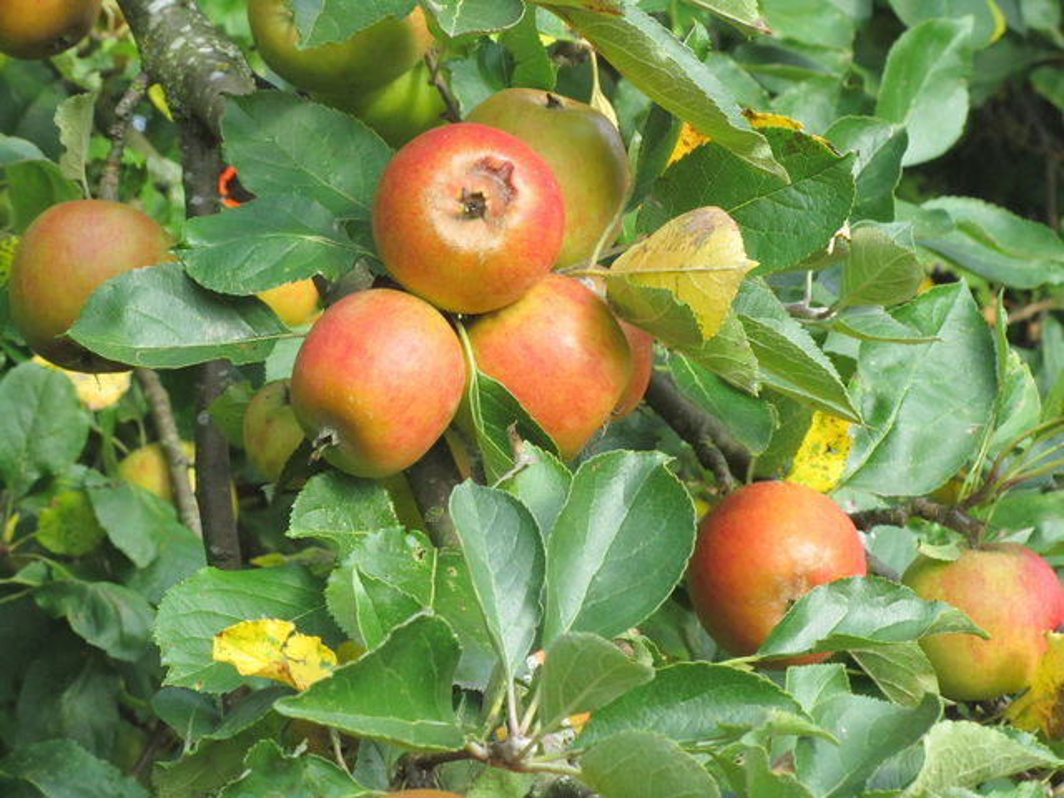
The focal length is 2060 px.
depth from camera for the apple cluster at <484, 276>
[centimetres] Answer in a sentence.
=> The camera is separated from the apple cluster at <484, 276> by 79.2 centimetres.
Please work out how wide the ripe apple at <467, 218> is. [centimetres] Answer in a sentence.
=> The ripe apple at <467, 218> is approximately 7.2 centimetres in width.
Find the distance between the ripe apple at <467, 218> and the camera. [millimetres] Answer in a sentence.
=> The distance from the camera to the ripe apple at <467, 218> is 795 millimetres.
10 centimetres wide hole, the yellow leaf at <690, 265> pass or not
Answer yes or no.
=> yes
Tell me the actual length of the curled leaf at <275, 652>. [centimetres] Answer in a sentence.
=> Taking its longest dimension, the curled leaf at <275, 652> measures about 4.5 centimetres.
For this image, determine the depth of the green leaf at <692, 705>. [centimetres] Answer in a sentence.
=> Looking through the camera, the green leaf at <692, 705> is about 73.7 centimetres away.
